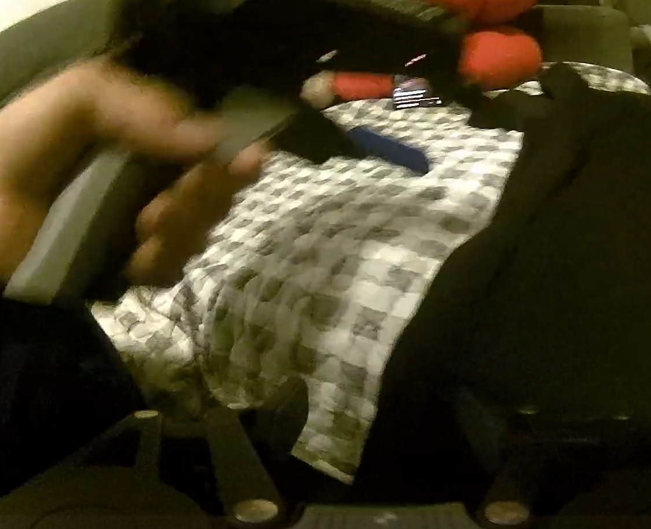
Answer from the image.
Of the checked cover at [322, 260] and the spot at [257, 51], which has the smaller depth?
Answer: The spot at [257, 51] is the nearer one.
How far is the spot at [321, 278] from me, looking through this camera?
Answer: Roughly 23.9 centimetres from the viewpoint.
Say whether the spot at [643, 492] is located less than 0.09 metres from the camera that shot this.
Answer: Yep.
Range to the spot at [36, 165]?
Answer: Roughly 12.6 centimetres.
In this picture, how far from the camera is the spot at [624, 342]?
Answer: The depth is 14.1 centimetres.
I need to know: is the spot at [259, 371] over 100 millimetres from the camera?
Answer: Yep.
